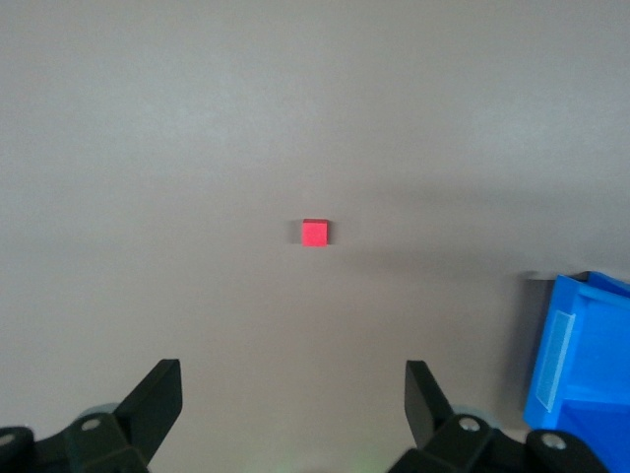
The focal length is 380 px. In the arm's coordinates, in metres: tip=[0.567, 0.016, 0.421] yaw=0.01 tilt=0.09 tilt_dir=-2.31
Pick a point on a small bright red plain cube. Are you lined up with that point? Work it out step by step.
Small bright red plain cube: at (313, 229)
Where the gripper would land: (328, 239)
Error right in the image ~ -0.020 m
Error up in the image ~ 0.019 m
Image right, in the arm's axes = (cos(yaw), sin(yaw)) = (cos(0.01), sin(0.01)) = (1.000, 0.010)
Image up, in the arm's axes = (-sin(yaw), cos(yaw)) = (-0.010, 1.000)
Move = error right * image right + error up * image up = -0.020 * (1.000, 0.010) + 0.019 * (-0.010, 1.000) = (-0.020, 0.019) m
Goal = tip + move = (0.567, 0.016) + (-0.020, 0.019) = (0.547, 0.035) m
Distance to move = sqrt((-0.020)**2 + 0.019**2) = 0.028 m
Lined up (within 0.02 m)? 0.028 >= 0.02, so no
